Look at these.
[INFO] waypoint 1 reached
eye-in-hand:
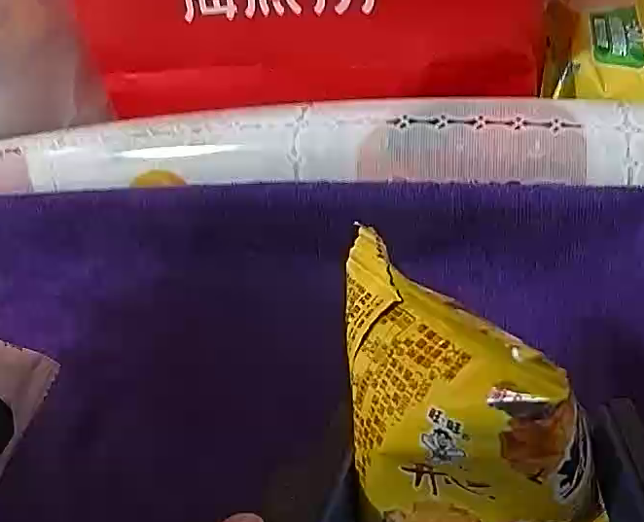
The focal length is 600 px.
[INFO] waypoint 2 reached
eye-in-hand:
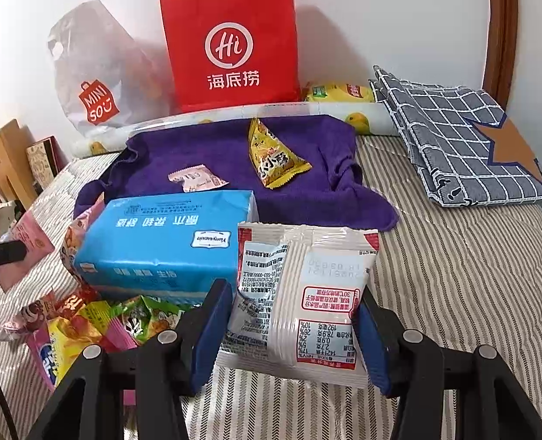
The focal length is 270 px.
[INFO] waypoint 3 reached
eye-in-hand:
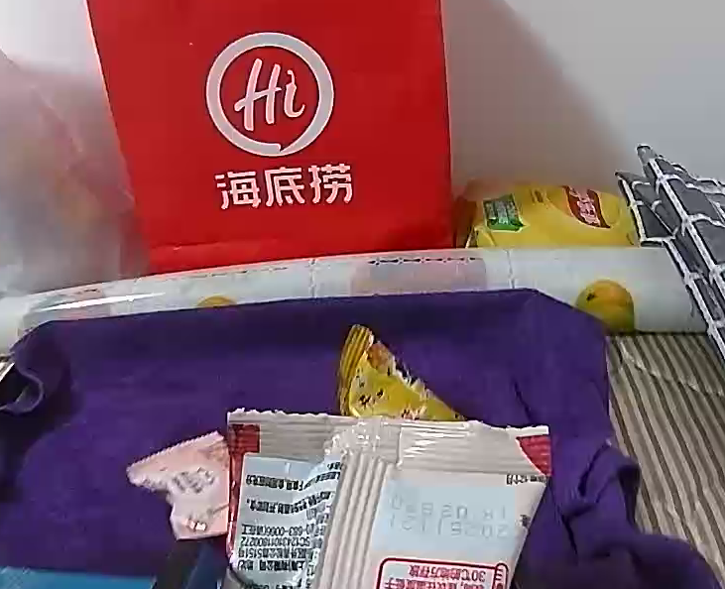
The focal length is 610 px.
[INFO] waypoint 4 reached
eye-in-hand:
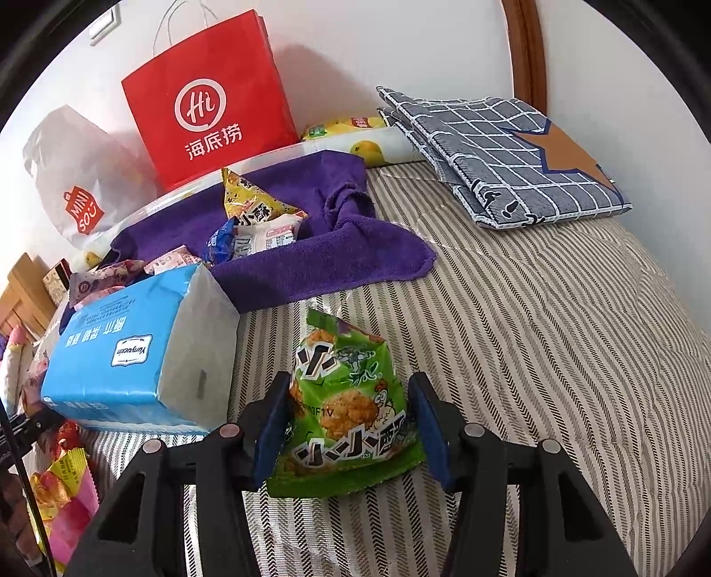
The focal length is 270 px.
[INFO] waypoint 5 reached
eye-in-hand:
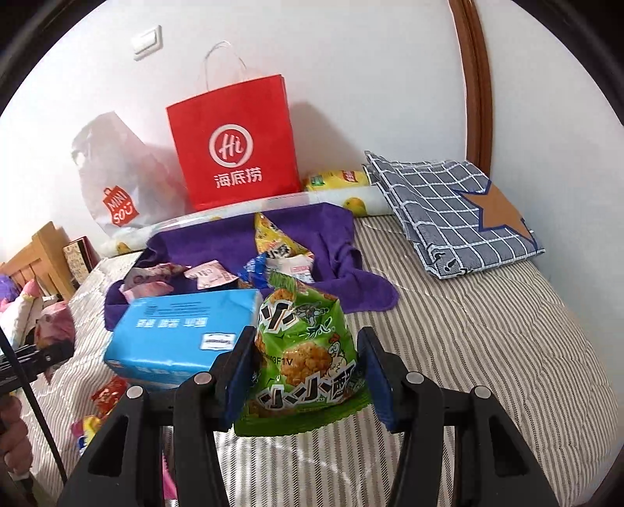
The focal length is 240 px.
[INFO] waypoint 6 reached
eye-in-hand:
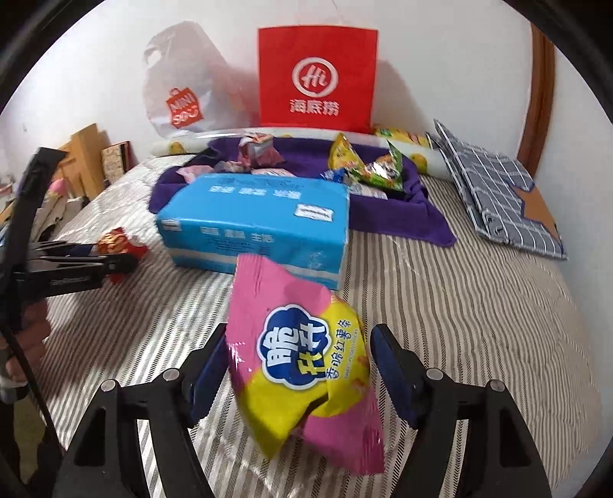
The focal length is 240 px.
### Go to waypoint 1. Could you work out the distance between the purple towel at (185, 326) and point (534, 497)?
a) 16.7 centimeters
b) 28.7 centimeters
a

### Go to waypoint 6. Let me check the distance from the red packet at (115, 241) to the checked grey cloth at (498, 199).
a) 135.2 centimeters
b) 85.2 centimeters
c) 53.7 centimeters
c

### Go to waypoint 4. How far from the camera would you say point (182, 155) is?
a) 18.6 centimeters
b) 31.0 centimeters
b

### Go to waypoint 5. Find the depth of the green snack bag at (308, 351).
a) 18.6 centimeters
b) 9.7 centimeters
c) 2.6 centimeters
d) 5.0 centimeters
b

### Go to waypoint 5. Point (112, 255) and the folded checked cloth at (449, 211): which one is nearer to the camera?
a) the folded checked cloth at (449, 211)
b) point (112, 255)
a

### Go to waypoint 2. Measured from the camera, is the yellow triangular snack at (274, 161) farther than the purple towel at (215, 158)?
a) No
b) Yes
a

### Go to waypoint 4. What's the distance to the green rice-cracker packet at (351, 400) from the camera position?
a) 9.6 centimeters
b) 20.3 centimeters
a

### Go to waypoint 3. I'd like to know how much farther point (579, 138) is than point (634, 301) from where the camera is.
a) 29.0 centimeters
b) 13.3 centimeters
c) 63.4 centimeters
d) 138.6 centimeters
b

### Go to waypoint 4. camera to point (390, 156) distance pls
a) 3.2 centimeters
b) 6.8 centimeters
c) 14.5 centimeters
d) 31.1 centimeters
d

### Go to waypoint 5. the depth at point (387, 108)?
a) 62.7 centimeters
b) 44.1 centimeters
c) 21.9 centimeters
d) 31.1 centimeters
b

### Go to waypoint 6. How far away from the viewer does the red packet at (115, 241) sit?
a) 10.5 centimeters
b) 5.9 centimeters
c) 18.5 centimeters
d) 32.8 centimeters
c

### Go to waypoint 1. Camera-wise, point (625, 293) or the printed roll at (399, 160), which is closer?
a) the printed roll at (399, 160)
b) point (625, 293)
b

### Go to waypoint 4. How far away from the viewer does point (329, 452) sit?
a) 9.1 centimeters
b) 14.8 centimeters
a

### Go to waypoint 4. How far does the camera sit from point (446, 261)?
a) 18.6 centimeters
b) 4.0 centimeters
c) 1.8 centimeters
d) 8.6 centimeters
a

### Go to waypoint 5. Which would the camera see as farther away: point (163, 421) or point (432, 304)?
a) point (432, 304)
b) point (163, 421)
a

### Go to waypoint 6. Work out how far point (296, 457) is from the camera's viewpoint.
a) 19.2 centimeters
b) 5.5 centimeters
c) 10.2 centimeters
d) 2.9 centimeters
c

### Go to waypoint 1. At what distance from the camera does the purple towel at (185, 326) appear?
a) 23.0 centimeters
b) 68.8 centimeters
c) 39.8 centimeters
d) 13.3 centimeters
a

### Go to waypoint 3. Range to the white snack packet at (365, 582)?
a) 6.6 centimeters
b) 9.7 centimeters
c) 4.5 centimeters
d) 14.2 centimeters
b

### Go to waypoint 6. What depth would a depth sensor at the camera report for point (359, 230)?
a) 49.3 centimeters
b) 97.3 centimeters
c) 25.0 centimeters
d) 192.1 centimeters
c

